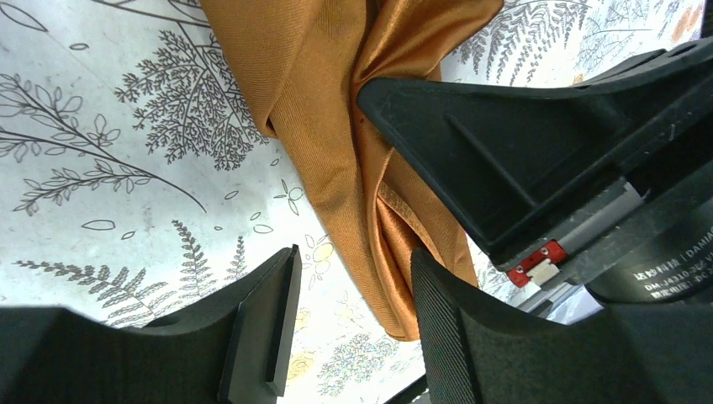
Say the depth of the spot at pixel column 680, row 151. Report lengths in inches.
4.9
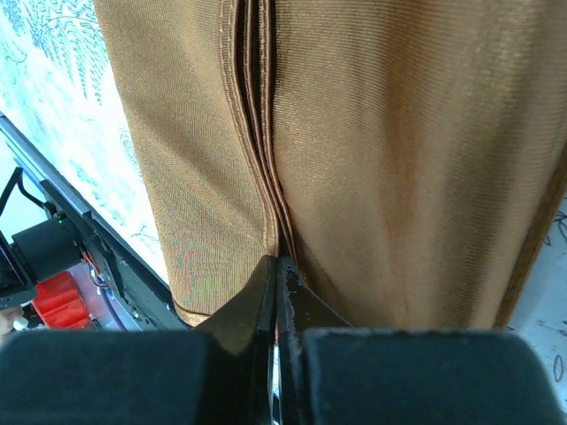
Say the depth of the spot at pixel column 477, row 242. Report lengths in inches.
3.3
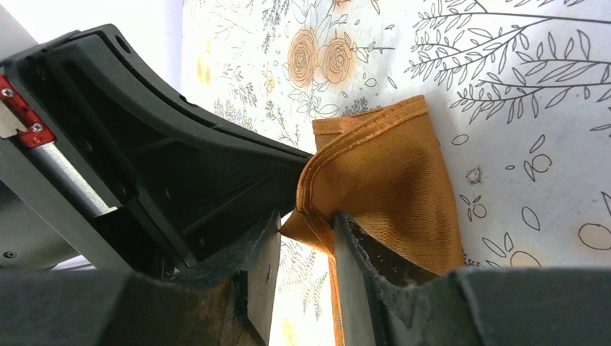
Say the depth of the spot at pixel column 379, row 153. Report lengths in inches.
5.2
